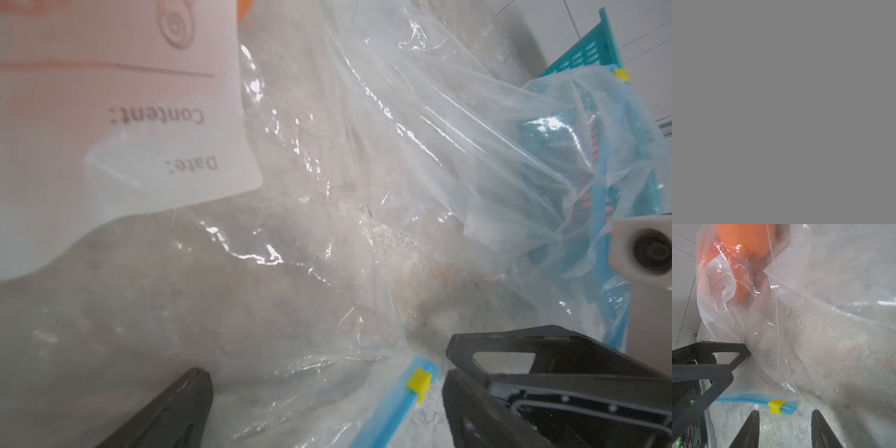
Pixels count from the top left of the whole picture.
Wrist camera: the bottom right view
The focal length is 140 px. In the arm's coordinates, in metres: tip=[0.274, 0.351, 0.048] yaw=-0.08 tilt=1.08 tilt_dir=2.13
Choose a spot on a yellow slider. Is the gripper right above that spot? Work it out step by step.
Yellow slider: at (776, 406)
Where the gripper would land: (821, 407)
Error right in the image ≈ -0.029 m
Error up in the image ≈ 0.000 m
Image right, in the arm's axes = (cos(yaw), sin(yaw)) = (cos(-0.08), sin(-0.08)) = (0.997, -0.080)
Image up, in the arm's axes = (-sin(yaw), cos(yaw)) = (0.080, 0.997)
Move = error right * image right + error up * image up = -0.029 * (0.997, -0.080) + 0.000 * (0.080, 0.997) = (-0.029, 0.002) m
Target = tip + move = (0.274, 0.351) + (-0.029, 0.002) = (0.245, 0.353) m
Distance to move = sqrt((-0.029)^2 + 0.002^2) = 0.029 m
Lined up (within 0.02 m)? 0.029 >= 0.02, so no
